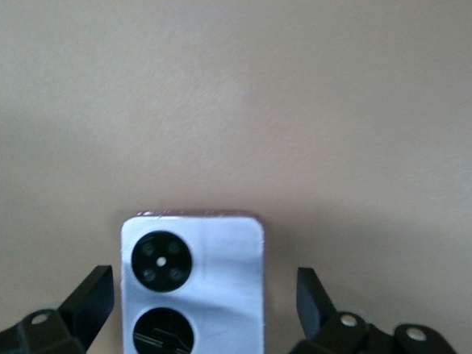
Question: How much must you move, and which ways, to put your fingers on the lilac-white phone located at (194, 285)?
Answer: left: 7 millimeters, down: 1 millimeter, back: 8 millimeters

